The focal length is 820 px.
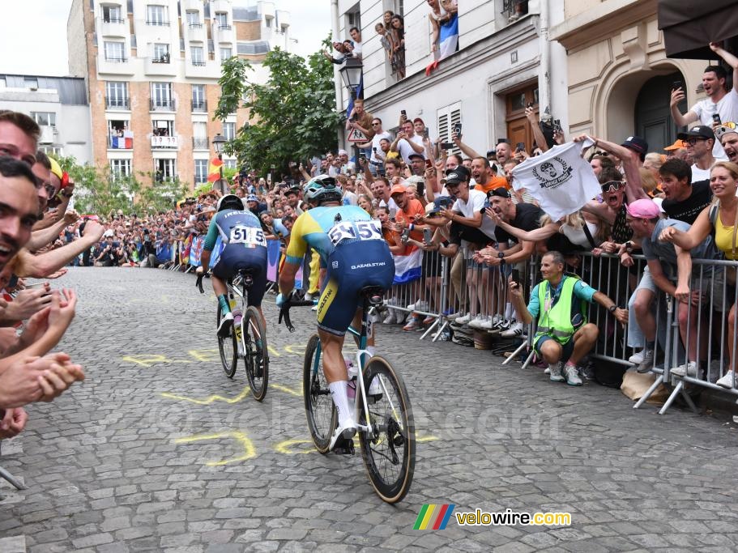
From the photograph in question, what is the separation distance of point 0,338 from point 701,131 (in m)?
6.55

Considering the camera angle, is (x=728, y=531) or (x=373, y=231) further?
(x=373, y=231)

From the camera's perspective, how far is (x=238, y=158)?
26.6 m

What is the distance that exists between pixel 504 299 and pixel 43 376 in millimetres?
7515

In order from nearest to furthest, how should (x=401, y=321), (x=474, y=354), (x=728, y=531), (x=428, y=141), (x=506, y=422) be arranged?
(x=728, y=531) < (x=506, y=422) < (x=474, y=354) < (x=401, y=321) < (x=428, y=141)

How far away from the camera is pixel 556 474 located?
5.10m

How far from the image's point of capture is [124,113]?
71806 millimetres

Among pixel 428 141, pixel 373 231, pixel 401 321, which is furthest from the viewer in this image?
pixel 428 141

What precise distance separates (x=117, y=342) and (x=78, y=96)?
228ft

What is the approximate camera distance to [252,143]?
2542 cm

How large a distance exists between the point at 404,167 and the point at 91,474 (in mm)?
9312

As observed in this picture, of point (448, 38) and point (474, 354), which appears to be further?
point (448, 38)

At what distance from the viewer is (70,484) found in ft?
16.5

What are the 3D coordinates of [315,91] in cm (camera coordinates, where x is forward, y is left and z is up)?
(2602, 169, 584)

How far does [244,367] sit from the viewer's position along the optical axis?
891 cm

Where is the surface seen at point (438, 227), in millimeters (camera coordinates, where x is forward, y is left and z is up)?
(10851, -916, 639)

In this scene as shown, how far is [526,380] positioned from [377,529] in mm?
4161

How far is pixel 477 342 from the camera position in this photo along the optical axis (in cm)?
1005

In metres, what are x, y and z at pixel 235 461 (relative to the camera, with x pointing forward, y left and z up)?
(5.41, 0.88, -1.22)

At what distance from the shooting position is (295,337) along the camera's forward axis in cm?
1086

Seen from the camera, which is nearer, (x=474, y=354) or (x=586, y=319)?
(x=586, y=319)

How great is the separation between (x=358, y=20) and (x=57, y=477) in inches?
829

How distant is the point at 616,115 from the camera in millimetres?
13383
